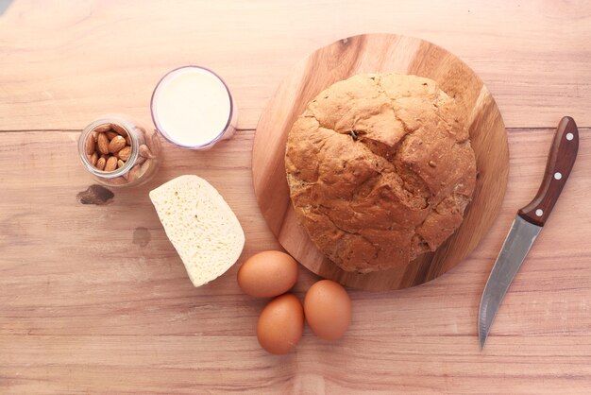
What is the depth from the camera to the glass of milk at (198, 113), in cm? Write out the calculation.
Edges: (149, 107), (236, 107)
Real size parallel to the image plane ≈ 8.3 cm
Size in the image = 236 − 149 = 87 px
Focal length ≈ 490 px
Depth = focal length × real size / size in the image = 490 × 8.3 / 87 = 46.7 cm
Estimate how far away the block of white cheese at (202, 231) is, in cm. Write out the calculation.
Edges: (175, 177), (225, 272)
Real size parallel to the image plane ≈ 10.6 cm
Size in the image = √((225 − 175)² + (272 − 177)²) = 107 px
Depth = focal length × real size / size in the image = 490 × 10.6 / 107 = 48.5 cm
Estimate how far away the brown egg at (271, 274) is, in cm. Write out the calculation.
Edges: (237, 274), (297, 274)
Real size parallel to the image plane ≈ 5.8 cm
Size in the image = 297 − 237 = 60 px
Depth = focal length × real size / size in the image = 490 × 5.8 / 60 = 47.4 cm
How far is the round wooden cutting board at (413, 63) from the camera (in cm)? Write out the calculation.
Edges: (251, 161), (508, 161)
Real size parallel to the image plane ≈ 25.5 cm
Size in the image = 508 − 251 = 257 px
Depth = focal length × real size / size in the image = 490 × 25.5 / 257 = 48.6 cm
